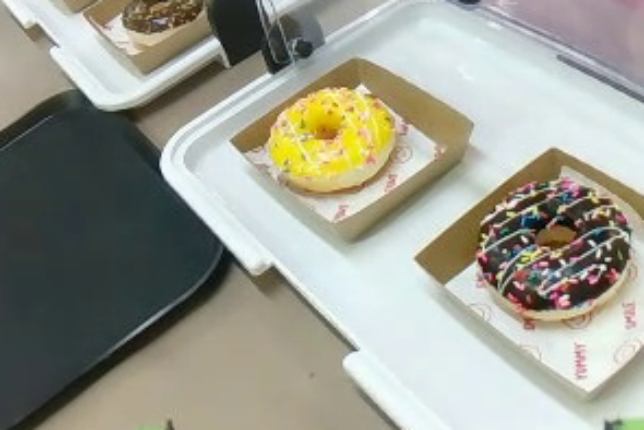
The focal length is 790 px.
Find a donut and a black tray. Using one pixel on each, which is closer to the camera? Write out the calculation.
Donut: at (538, 273), depth ≈ 43.9 cm
Black tray: at (46, 247), depth ≈ 61.0 cm
Depths: 43.9 < 61.0
Closer to the camera: donut
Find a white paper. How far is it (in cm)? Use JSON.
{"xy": [590, 345], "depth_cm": 43.2}
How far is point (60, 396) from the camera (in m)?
0.496
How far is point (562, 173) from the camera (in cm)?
50.2
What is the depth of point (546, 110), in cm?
57.8
